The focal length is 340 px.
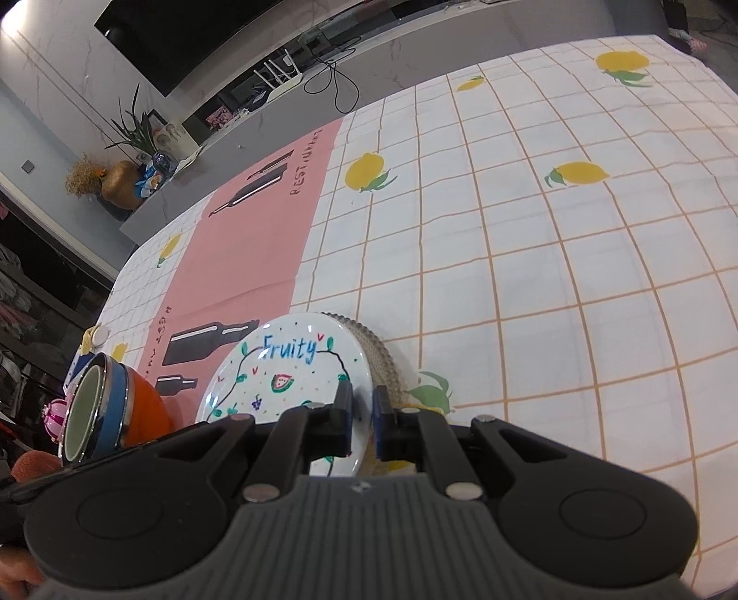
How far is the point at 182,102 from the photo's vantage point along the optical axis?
148.5 centimetres

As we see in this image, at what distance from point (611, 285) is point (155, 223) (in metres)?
2.462

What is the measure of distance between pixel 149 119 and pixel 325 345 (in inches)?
85.59

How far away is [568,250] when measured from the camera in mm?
187

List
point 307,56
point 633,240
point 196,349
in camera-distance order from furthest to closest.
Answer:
1. point 307,56
2. point 196,349
3. point 633,240

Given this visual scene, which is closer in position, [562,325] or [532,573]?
[532,573]

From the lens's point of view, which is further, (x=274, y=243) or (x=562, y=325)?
(x=274, y=243)

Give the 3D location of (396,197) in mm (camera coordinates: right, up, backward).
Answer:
(29, 102, -298)

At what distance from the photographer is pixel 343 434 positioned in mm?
95

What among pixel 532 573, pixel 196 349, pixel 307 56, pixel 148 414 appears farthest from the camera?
pixel 307 56

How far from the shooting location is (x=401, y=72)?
1158 mm

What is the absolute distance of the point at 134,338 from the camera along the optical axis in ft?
1.535

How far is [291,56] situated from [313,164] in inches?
53.57

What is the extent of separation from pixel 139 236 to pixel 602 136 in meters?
2.666

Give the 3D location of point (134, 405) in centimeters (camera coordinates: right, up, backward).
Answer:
(-19.4, -7.9, -23.8)

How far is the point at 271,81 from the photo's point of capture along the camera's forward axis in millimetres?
1377

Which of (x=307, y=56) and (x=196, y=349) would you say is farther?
(x=307, y=56)

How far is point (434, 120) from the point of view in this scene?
338 mm

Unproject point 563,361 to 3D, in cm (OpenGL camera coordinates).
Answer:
(10.4, -2.6, -15.9)

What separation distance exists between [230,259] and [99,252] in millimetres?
2470

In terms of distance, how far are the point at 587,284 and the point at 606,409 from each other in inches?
2.91

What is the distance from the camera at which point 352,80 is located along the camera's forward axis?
1.202m

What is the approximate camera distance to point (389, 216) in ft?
0.947
